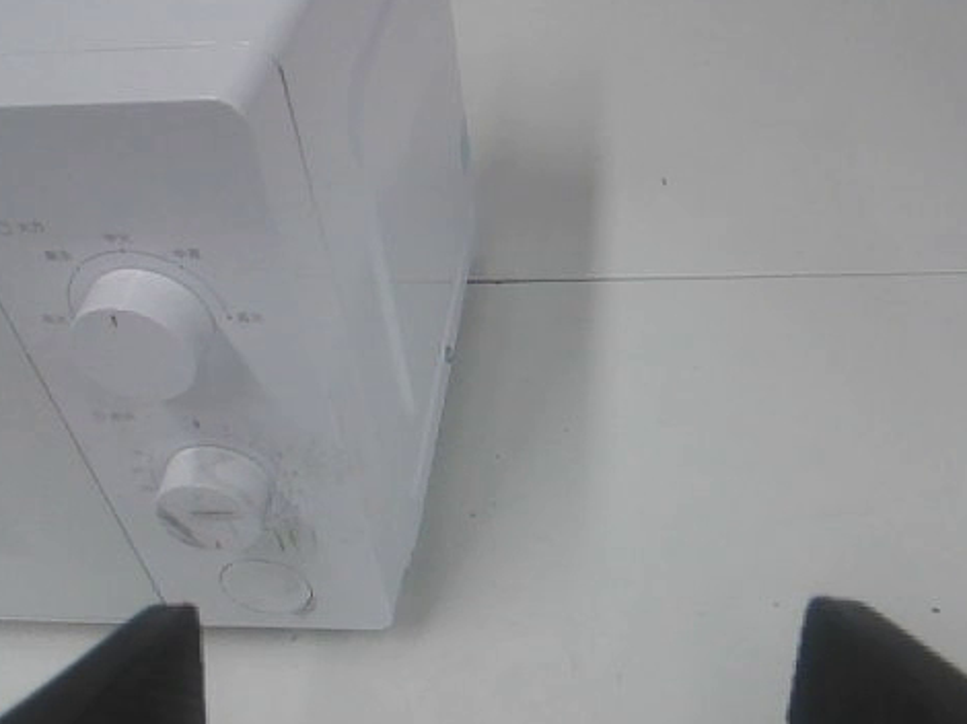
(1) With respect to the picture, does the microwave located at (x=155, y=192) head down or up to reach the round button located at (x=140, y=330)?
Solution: Down
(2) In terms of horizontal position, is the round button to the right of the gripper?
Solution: Nope
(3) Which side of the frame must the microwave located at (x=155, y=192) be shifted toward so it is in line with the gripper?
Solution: Right
